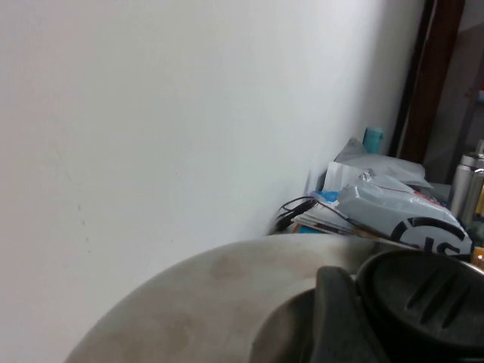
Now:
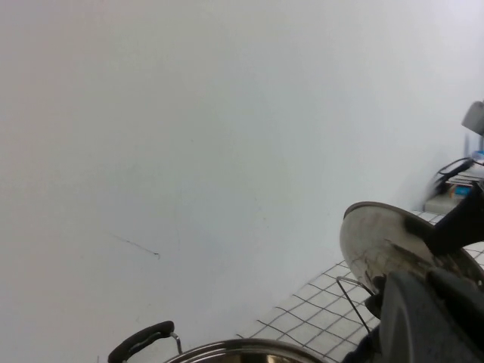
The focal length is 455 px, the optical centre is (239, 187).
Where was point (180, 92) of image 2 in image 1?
[17, 16]
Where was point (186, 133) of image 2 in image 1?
[12, 89]
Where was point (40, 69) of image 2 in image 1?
out of view
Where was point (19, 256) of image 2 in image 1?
out of view
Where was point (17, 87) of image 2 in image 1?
out of view
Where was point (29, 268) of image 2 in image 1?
out of view
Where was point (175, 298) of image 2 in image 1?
out of view
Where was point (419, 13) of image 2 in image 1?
[323, 44]
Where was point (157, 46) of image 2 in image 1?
out of view
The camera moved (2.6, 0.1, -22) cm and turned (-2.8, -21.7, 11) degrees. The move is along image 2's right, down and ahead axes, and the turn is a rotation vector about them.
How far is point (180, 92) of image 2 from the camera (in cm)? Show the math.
In image 1: (17, 16)
Lens distortion: small
Without the rotation = (17, 16) rotated by (2.8, 21.7, -11) degrees = (175, 37)
Parallax in y = 37 - 92 = -55 px
Pixels from centre = 37 - 187 = -150 px
Depth = (focal length * move down - pixels from centre * move ahead) / parallax = (455 * 0.1 - (-150) * (-22)) / (-55) = (45.5 - 3300) / (-55) = -3254.5 / (-55) = 59.2 cm
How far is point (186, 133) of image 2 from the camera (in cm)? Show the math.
In image 1: (12, 89)
Lens distortion: small
Without the rotation = (12, 89) rotated by (2.8, 21.7, -11) degrees = (184, 103)
Parallax in y = 103 - 133 = -30 px
Pixels from centre = 103 - 187 = -84 px
Depth = (focal length * move down - pixels from centre * move ahead) / parallax = (455 * 0.1 - (-84) * (-22)) / (-30) = (45.5 - 1848) / (-30) = -1802.5 / (-30) = 60.1 cm
